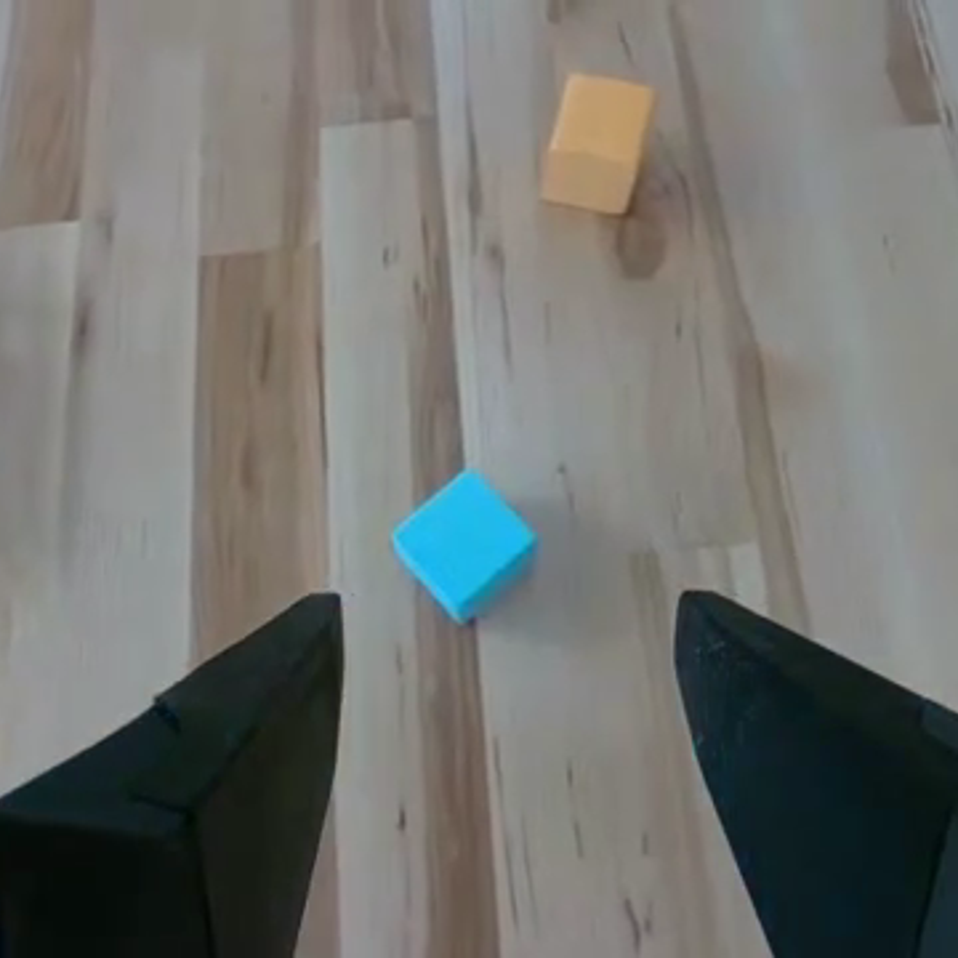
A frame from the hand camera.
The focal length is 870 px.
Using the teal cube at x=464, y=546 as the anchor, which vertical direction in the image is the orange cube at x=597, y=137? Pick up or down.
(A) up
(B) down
A

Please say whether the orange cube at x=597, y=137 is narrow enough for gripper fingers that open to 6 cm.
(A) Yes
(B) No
A

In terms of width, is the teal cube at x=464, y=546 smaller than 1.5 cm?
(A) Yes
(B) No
B

